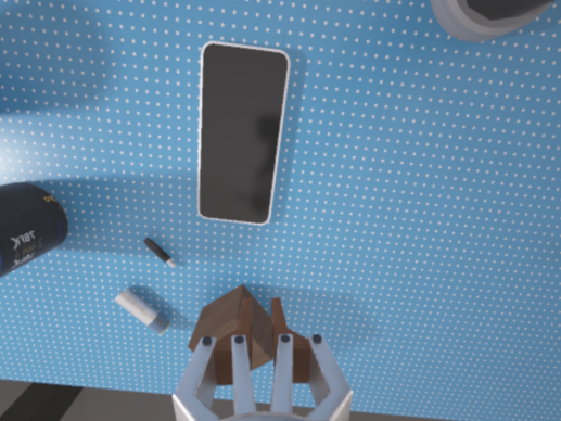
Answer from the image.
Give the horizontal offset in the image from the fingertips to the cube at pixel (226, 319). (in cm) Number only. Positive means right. -3
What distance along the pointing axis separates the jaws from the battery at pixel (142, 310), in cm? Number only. 11
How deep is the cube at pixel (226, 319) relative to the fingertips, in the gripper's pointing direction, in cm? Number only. 7
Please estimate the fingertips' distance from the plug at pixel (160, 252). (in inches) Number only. 6
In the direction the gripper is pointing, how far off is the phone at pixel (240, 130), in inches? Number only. 4
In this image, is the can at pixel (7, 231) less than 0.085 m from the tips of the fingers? No
